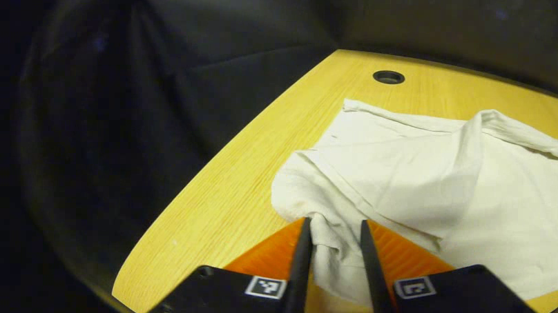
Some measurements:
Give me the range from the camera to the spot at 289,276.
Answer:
Around 7.6 centimeters.
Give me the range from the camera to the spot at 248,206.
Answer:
Around 18.3 centimeters.
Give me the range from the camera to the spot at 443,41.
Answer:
Around 27.0 centimeters.
